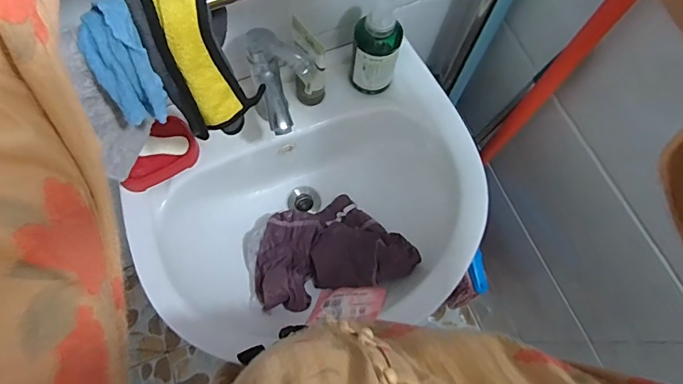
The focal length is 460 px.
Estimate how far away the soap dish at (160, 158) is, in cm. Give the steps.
Opposite edges: (120, 185), (198, 144)
Actual size: about 14.0 cm
Size in pixels = sqrt((198 - 120)^2 + (185 - 144)^2) = 88 px
Depth = focal length * actual size / size in pixels = 460 * 14.0 / 88 = 73.2 cm
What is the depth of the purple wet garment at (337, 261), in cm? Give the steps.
Opposite edges: (255, 296), (413, 245)
Actual size: about 26.3 cm
Size in pixels = sqrt((413 - 255)^2 + (296 - 245)^2) = 166 px
Depth = focal length * actual size / size in pixels = 460 * 26.3 / 166 = 72.9 cm
